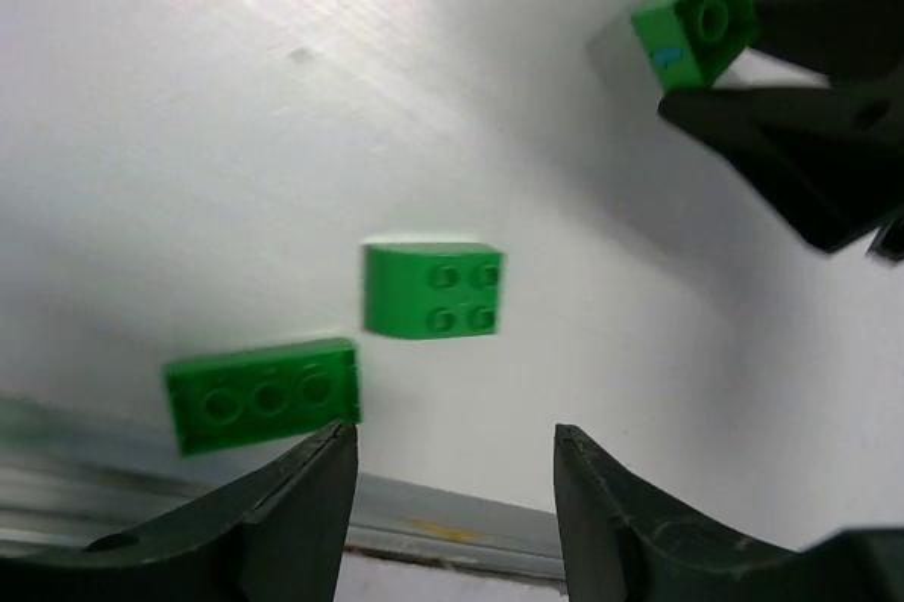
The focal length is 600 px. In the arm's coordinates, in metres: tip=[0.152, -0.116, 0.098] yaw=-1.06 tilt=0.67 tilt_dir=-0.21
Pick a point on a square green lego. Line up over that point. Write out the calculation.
Square green lego: at (433, 290)
Where the gripper would land: (351, 332)
Gap right in the image ≈ 0.025 m
Gap up in the image ≈ 0.017 m
Image right, in the arm's axes = (cos(yaw), sin(yaw)) = (cos(-1.06), sin(-1.06)) = (0.489, -0.872)
Image up, in the arm's axes = (-sin(yaw), cos(yaw)) = (0.872, 0.489)
Move = gap right × image right + gap up × image up = 0.025 × (0.489, -0.872) + 0.017 × (0.872, 0.489) = (0.027, -0.013) m
New position = tip + move = (0.152, -0.116) + (0.027, -0.013) = (0.179, -0.129) m
Length of the move = √(0.027² + (-0.013)²) = 0.030 m
Already lined up (within 0.02 m)? 0.030 ≥ 0.02, so no
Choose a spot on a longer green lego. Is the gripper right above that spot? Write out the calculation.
Longer green lego: at (263, 395)
Where the gripper would land: (351, 332)
Gap right in the image ≈ -0.035 m
Gap up in the image ≈ -0.015 m
Image right, in the arm's axes = (cos(yaw), sin(yaw)) = (cos(-1.06), sin(-1.06)) = (0.489, -0.872)
Image up, in the arm's axes = (-sin(yaw), cos(yaw)) = (0.872, 0.489)
Move = gap right × image right + gap up × image up = -0.035 × (0.489, -0.872) + (-0.015) × (0.872, 0.489) = (-0.030, 0.023) m
New position = tip + move = (0.152, -0.116) + (-0.030, 0.023) = (0.122, -0.093) m
Length of the move = √((-0.030)² + 0.023²) = 0.038 m
Lined up (within 0.02 m)? 0.038 ≥ 0.02, so no
